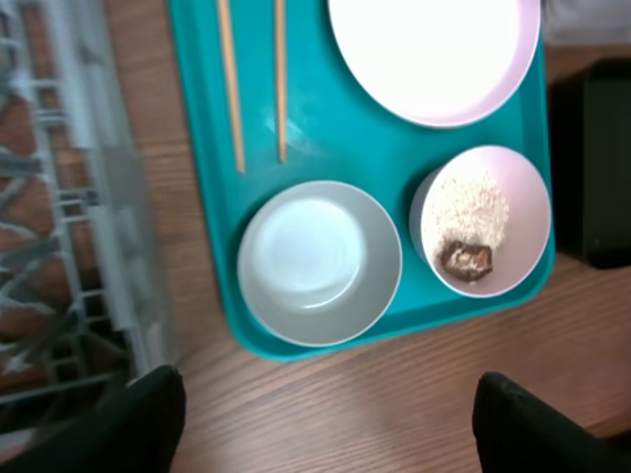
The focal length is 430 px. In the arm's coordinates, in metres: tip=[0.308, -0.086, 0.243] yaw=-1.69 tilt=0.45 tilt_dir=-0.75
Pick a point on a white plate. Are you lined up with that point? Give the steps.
White plate: pixel (439, 53)
Going straight down, the gripper lands at: (246, 255)
Offset right in the image ≈ 0.162 m
Offset up in the image ≈ 0.161 m
Image right, in the arm's axes = (cos(yaw), sin(yaw)) = (cos(-1.69), sin(-1.69)) = (-0.119, -0.993)
Image up, in the arm's axes = (-sin(yaw), cos(yaw)) = (0.993, -0.119)
Move = offset right × image right + offset up × image up = 0.162 × (-0.119, -0.993) + 0.161 × (0.993, -0.119) = (0.141, -0.180) m
Target = tip + move = (0.308, -0.086) + (0.141, -0.180) = (0.449, -0.266) m
Distance to move = √(0.141² + (-0.180)²) = 0.229 m
Lined up (within 0.02 m)? 0.229 ≥ 0.02, so no
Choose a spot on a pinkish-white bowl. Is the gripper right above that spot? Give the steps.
Pinkish-white bowl: pixel (521, 184)
Going straight down, the gripper lands at: (246, 255)
Offset right in the image ≈ 0.231 m
Offset up in the image ≈ 0.053 m
Image right, in the arm's axes = (cos(yaw), sin(yaw)) = (cos(-1.69), sin(-1.69)) = (-0.119, -0.993)
Image up, in the arm's axes = (-sin(yaw), cos(yaw)) = (0.993, -0.119)
Move = offset right × image right + offset up × image up = 0.231 × (-0.119, -0.993) + 0.053 × (0.993, -0.119) = (0.025, -0.236) m
Target = tip + move = (0.308, -0.086) + (0.025, -0.236) = (0.333, -0.322) m
Distance to move = √(0.025² + (-0.236)²) = 0.237 m
Lined up (within 0.02 m)? 0.237 ≥ 0.02, so no
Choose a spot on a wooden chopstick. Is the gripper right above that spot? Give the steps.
Wooden chopstick: pixel (226, 34)
Going straight down, the gripper lands at: (246, 255)
Offset right in the image ≈ -0.011 m
Offset up in the image ≈ 0.159 m
Image right, in the arm's axes = (cos(yaw), sin(yaw)) = (cos(-1.69), sin(-1.69)) = (-0.119, -0.993)
Image up, in the arm's axes = (-sin(yaw), cos(yaw)) = (0.993, -0.119)
Move = offset right × image right + offset up × image up = -0.011 × (-0.119, -0.993) + 0.159 × (0.993, -0.119) = (0.159, -0.008) m
Target = tip + move = (0.308, -0.086) + (0.159, -0.008) = (0.467, -0.094) m
Distance to move = √(0.159² + (-0.008)²) = 0.159 m
Lined up (within 0.02 m)? 0.159 ≥ 0.02, so no
